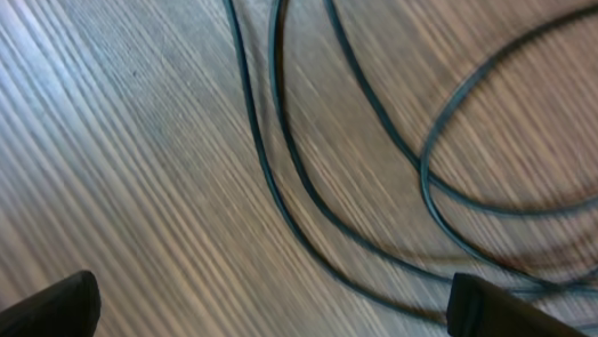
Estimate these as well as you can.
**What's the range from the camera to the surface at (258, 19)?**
155 mm

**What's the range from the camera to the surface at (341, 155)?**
159 mm

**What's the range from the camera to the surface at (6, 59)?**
175 mm

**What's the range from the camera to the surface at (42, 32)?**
169 mm

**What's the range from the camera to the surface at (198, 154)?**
168 mm

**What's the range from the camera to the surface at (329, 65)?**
154 mm

